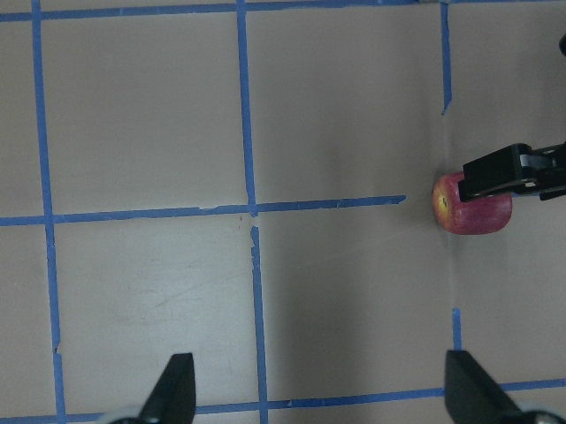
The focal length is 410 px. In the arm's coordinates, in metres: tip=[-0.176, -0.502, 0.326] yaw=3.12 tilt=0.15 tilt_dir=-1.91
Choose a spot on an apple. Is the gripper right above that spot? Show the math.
Apple: at (484, 215)
Where the gripper would land: (286, 268)
Offset right in the picture ~ 0.207 m
Offset up in the picture ~ 0.056 m
Picture right, in the arm's axes = (cos(yaw), sin(yaw)) = (cos(3.12), sin(3.12)) = (-1.000, 0.022)
Picture up, in the arm's axes = (-sin(yaw), cos(yaw)) = (-0.022, -1.000)
Move = offset right * picture right + offset up * picture up = 0.207 * (-1.000, 0.022) + 0.056 * (-0.022, -1.000) = (-0.208, -0.051) m
Target = tip + move = (-0.176, -0.502) + (-0.208, -0.051) = (-0.384, -0.553) m
Length of the move = sqrt((-0.208)**2 + (-0.051)**2) = 0.214 m
Lined up (within 0.02 m)? 0.214 >= 0.02, so no
